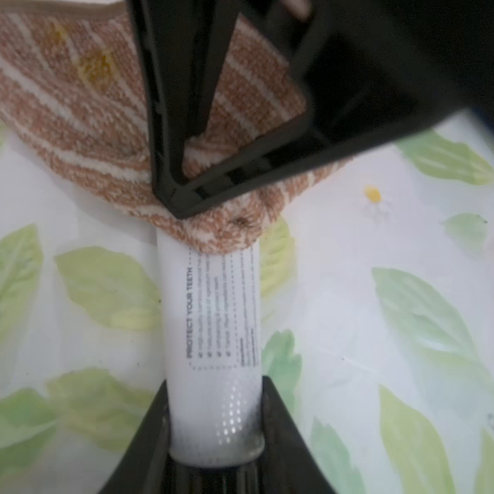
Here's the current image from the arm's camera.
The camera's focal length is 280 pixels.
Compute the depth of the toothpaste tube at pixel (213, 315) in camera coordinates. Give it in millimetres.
90 mm

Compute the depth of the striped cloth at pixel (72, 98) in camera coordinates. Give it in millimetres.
100 mm

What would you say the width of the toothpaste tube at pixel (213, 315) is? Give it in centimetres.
3.1 cm

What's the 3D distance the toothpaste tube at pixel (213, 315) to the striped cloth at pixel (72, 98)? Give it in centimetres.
8.8 cm

